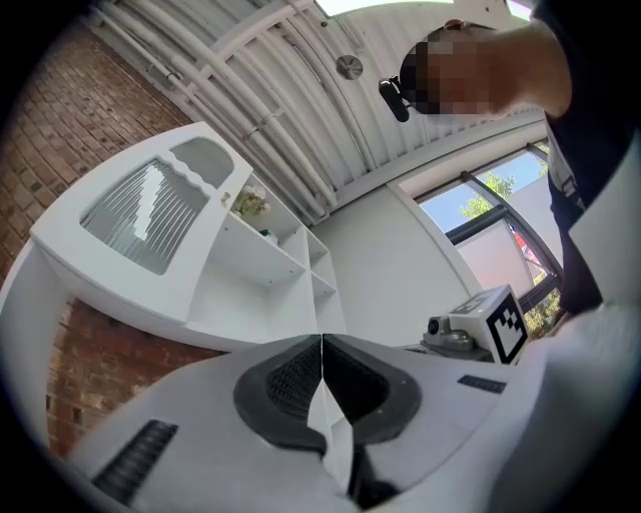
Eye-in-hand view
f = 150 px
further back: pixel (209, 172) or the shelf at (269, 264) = shelf at (269, 264)
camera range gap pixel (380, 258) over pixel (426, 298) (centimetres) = 33
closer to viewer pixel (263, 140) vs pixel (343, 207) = pixel (263, 140)
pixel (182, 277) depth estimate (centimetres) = 21
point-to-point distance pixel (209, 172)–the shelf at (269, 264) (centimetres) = 39
